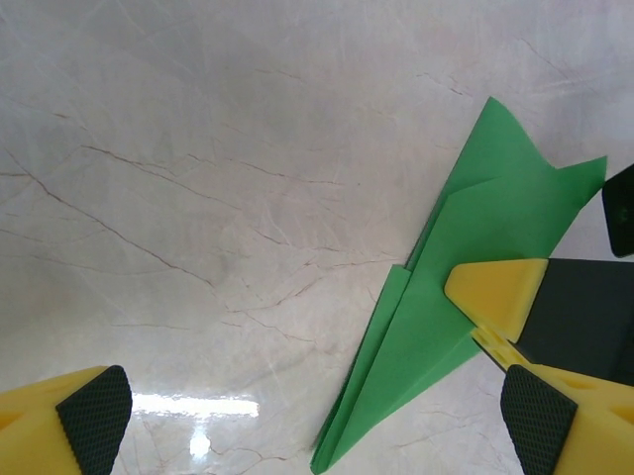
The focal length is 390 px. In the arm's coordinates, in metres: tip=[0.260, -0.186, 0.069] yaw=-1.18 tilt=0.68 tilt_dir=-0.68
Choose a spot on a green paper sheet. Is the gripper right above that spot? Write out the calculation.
Green paper sheet: at (507, 205)
Spot straight below the gripper: (224, 321)
Error right in the picture ≈ 0.162 m
Error up in the picture ≈ 0.035 m
Picture right, in the arm's axes = (cos(yaw), sin(yaw)) = (cos(-1.18), sin(-1.18)) = (0.381, -0.925)
Picture up, in the arm's axes = (-sin(yaw), cos(yaw)) = (0.925, 0.381)
Move = error right * picture right + error up * picture up = 0.162 * (0.381, -0.925) + 0.035 * (0.925, 0.381) = (0.094, -0.137) m
Target = tip + move = (0.260, -0.186) + (0.094, -0.137) = (0.354, -0.323) m
Length of the move = sqrt(0.094^2 + (-0.137)^2) = 0.166 m
Lined up (within 0.02 m)? 0.166 >= 0.02, so no
